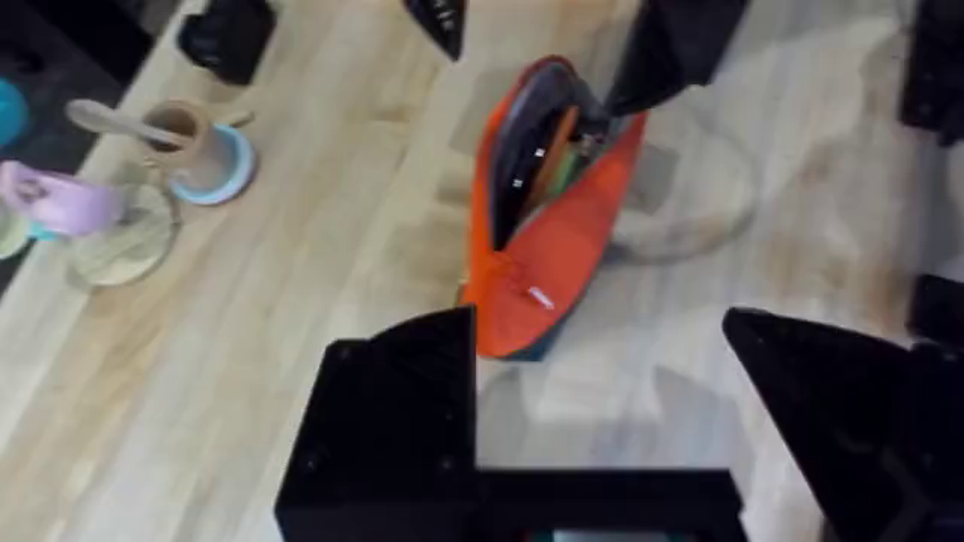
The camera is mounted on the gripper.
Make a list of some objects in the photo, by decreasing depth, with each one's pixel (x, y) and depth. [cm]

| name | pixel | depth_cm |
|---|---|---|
| light blue saucer | [241, 175] | 49.8 |
| beige saucer | [125, 253] | 49.6 |
| brown cup | [205, 164] | 47.0 |
| wooden spoon | [95, 116] | 42.2 |
| pink cup | [67, 205] | 39.4 |

